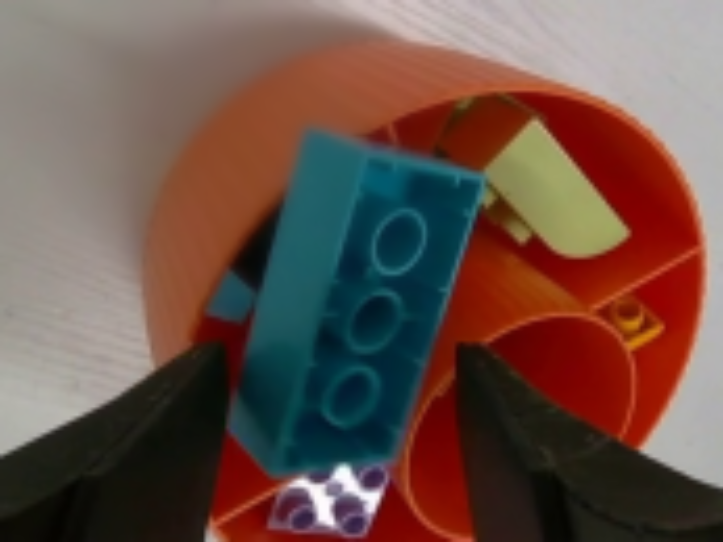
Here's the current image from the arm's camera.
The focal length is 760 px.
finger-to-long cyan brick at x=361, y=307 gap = 22mm
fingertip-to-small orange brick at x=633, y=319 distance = 110mm
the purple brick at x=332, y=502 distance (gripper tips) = 82mm
